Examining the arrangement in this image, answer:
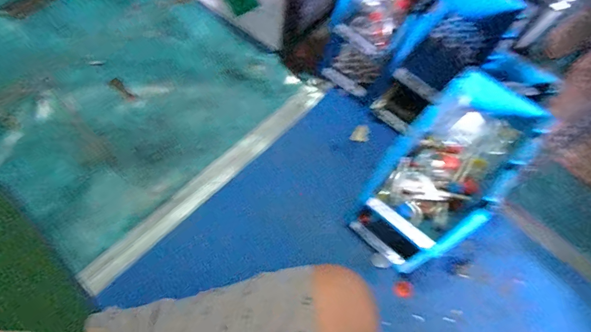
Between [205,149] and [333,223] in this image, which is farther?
[205,149]

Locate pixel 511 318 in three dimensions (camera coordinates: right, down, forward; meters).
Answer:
(0.377, 0.267, 0.597)

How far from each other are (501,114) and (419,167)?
15.9 centimetres

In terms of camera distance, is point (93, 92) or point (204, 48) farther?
point (204, 48)

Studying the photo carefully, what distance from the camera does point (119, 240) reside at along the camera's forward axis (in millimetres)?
572

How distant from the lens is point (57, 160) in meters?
0.62

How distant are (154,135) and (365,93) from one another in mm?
450

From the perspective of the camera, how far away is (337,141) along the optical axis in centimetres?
70.0

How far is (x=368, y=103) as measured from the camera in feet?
2.38

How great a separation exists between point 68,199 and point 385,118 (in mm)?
626

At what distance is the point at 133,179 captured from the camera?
0.64m

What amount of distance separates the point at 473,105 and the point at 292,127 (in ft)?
1.09

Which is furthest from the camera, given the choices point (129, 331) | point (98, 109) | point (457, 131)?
point (98, 109)

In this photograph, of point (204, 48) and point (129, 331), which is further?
point (204, 48)

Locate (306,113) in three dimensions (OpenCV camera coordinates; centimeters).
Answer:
(2.4, -11.3, 72.5)

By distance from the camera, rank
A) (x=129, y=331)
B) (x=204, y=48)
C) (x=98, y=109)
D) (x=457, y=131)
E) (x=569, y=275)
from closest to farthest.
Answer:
(x=129, y=331), (x=457, y=131), (x=569, y=275), (x=98, y=109), (x=204, y=48)

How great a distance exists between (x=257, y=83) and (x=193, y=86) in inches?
5.65

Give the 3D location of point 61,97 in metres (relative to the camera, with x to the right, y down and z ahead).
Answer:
(-0.478, -0.140, 0.680)

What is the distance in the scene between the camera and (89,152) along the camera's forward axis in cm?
64.6

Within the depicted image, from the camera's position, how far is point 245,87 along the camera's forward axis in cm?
75.5

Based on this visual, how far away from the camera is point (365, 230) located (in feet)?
1.97

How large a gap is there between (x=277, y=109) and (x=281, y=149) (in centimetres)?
10.1

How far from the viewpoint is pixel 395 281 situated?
0.58 meters
